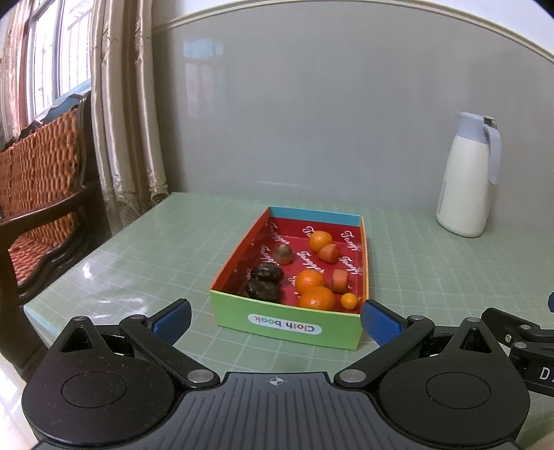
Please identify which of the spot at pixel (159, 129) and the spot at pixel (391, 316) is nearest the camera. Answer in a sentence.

It looks like the spot at pixel (391, 316) is nearer.

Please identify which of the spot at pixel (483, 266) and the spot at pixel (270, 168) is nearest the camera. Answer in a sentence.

It looks like the spot at pixel (483, 266) is nearer.

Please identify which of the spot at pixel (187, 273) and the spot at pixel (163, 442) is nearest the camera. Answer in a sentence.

It looks like the spot at pixel (163, 442) is nearer.

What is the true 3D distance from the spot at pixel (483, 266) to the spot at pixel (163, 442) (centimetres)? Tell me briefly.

Roughly 52.5 cm.

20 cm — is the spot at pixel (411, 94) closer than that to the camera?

No

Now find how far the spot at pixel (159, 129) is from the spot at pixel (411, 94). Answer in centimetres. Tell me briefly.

Roughly 71.1 cm.

